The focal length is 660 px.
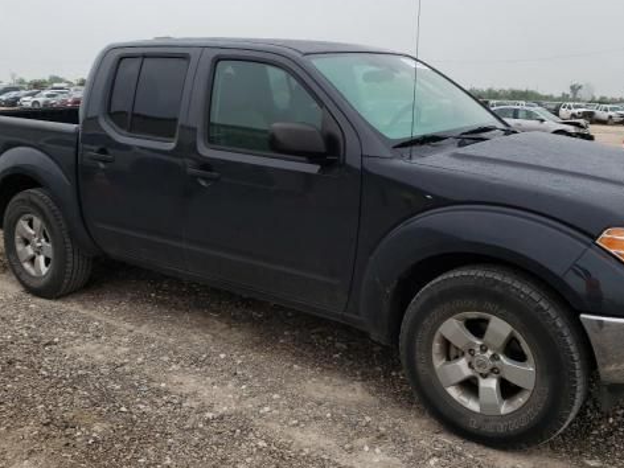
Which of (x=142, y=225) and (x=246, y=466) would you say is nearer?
(x=246, y=466)

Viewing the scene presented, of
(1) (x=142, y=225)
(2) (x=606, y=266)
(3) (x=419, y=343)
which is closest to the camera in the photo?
(2) (x=606, y=266)

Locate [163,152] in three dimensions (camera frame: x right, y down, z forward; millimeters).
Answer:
(-850, -466, 3780)

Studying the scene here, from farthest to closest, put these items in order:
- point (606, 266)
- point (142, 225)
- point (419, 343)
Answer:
point (142, 225) → point (419, 343) → point (606, 266)

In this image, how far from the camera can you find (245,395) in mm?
3358

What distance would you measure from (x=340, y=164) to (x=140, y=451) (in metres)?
1.56

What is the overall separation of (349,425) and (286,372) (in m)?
0.62

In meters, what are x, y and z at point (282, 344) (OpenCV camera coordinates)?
(-0.18, 0.66, 3.96)

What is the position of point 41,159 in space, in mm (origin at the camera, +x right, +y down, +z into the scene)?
(-1812, -503, 4468)

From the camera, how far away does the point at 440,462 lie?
2.81m

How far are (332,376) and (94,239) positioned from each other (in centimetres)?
186

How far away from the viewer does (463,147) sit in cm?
327

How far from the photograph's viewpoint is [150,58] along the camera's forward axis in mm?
4000

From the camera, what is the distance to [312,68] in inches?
131

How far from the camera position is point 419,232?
2.90m

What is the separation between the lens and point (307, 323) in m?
4.26

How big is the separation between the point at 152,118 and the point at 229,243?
37.1 inches

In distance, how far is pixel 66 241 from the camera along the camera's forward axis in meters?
4.47

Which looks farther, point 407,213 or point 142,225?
point 142,225

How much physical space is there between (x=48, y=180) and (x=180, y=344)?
4.84ft

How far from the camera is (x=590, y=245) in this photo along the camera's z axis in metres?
2.51

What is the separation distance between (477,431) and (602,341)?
0.69 m

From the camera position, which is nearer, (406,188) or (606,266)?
(606,266)
